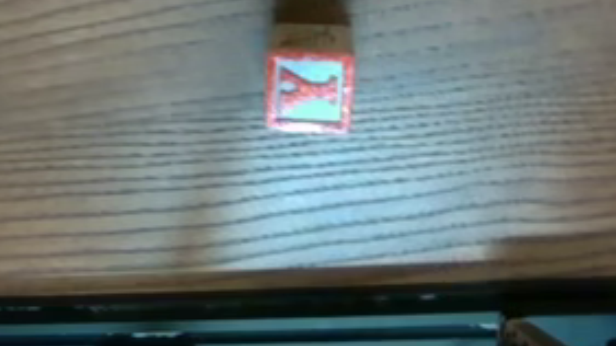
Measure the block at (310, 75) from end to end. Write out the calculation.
Actual span ≈ 3.8 cm
Opposite edges: (310, 25), (310, 132)
Apparent span = 132 − 25 = 107 px
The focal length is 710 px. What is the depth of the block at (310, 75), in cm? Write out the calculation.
Depth = focal length × actual span ÷ apparent span = 710 × 3.8 ÷ 107 = 25.2 cm
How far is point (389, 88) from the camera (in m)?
0.27
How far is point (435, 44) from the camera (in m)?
0.26
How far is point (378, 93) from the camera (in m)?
0.27
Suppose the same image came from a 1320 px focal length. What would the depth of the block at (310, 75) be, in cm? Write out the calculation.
Depth = focal length × actual span ÷ apparent span = 1320 × 3.8 ÷ 107 = 46.9 cm
